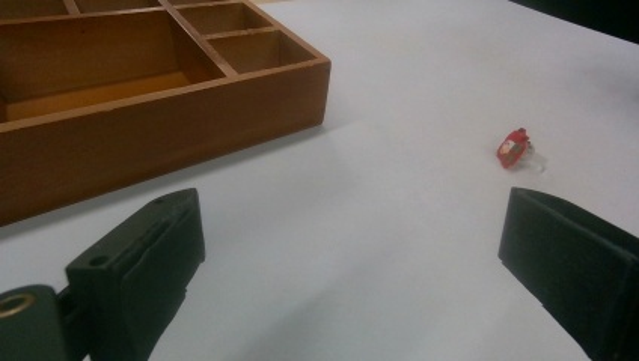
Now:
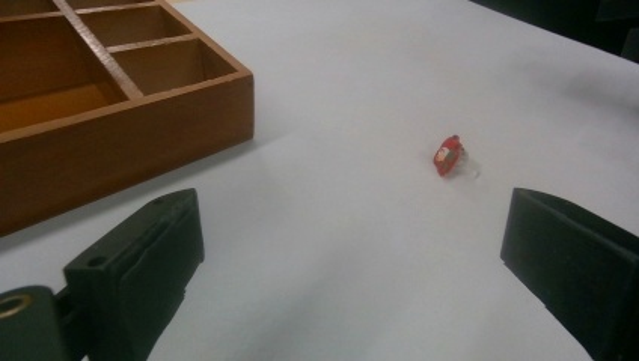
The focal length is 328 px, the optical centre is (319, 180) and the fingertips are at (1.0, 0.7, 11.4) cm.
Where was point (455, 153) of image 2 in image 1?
[521, 146]
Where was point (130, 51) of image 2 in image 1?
[222, 39]
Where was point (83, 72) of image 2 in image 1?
[173, 61]
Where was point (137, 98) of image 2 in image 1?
[233, 75]
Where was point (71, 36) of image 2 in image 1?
[168, 28]
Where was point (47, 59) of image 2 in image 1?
[147, 47]
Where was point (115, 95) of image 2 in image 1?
[206, 75]
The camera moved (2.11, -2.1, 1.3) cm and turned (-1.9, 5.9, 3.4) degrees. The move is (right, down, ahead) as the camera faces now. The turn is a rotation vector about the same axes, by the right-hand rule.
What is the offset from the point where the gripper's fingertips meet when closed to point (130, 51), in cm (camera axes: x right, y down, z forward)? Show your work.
Match in image 1: (222, 39)
Lens distortion: small
Without the rotation = (222, 39) rotated by (1.9, -5.9, -3.4) degrees = (173, 28)
Shift in x = 173 - 130 = 43 px
Pixels from centre = 173 - 319 = -146 px
Depth = (focal length * move right - pixels from centre * move ahead) / shift = (328 * 2.11 - (-146) * 1.3) / 43 = (692.08 - (-189.8)) / 43 = 881.88 / 43 = 20.5 cm
Right of the camera: about -12.0 cm
Down from the camera: about -8.2 cm
From the fingertips = (right, down, depth) - fingertips = (-12.0, -8.2, 20.5) - (1.0, 0.7, 11.4) = (-13.0, -8.9, 9.1) cm
Between the fingers? no
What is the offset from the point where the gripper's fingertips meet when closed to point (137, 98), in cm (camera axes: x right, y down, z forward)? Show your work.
Match in image 1: (233, 75)
Lens distortion: small
Without the rotation = (233, 75) rotated by (1.9, -5.9, -3.4) degrees = (188, 66)
Shift in x = 188 - 137 = 51 px
Pixels from centre = 188 - 319 = -131 px
Depth = (focal length * move right - pixels from centre * move ahead) / shift = (328 * 2.11 - (-131) * 1.3) / 51 = (692.08 - (-170.3)) / 51 = 862.38 / 51 = 16.9 cm
Right of the camera = (x - centre x) * depth / focal length = (137 - 319) * 16.9 / 328 = -9.4 cm
Down from the camera = (y - centre y) * depth / focal length = (98 - 180) * 16.9 / 328 = -4.2 cm
From the fingertips = (right, down, depth) - fingertips = (-9.4, -4.2, 16.9) - (1.0, 0.7, 11.4) = (-10.4, -4.9, 5.5) cm
Between the fingers? no
